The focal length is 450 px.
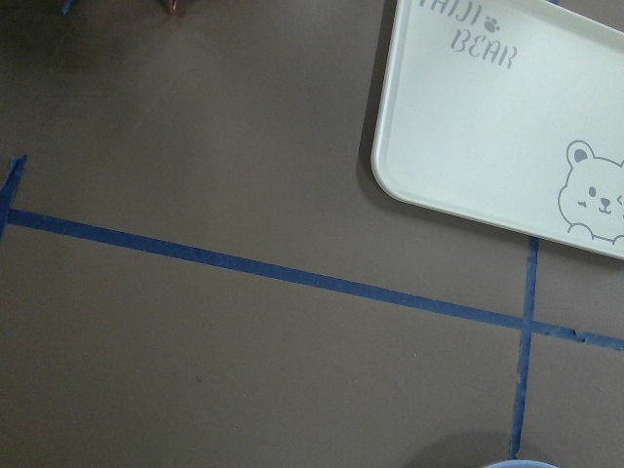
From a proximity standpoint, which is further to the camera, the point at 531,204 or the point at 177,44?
the point at 531,204

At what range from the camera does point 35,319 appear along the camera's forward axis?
28.6cm

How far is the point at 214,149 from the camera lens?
330mm

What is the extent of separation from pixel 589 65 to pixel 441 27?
15.9cm

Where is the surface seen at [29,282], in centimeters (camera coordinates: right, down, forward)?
(-18.0, 2.9, 28.8)

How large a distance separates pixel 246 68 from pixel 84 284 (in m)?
0.193

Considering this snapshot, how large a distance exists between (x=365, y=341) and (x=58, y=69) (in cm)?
29.0

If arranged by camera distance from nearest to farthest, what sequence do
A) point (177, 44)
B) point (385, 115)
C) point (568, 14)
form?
point (177, 44) < point (385, 115) < point (568, 14)

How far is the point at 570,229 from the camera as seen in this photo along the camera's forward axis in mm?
401

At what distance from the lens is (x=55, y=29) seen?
12.31 inches

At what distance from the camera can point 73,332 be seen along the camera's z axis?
0.291m

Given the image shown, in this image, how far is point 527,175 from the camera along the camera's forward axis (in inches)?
15.61

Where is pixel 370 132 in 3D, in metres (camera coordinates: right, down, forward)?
(0.047, -0.084, 0.364)

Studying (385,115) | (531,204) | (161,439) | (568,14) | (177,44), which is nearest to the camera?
(161,439)

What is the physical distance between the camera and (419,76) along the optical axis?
38.1 cm

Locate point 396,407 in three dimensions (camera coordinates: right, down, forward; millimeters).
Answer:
(63, 128, 340)

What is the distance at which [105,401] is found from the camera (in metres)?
0.291

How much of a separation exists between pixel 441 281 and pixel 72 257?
0.269 meters

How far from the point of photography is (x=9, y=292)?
0.934 feet

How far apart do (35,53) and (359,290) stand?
0.281m

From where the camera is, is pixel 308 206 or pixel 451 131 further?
pixel 451 131

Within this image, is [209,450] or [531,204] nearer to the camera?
[209,450]

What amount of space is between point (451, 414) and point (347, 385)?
8.9 cm
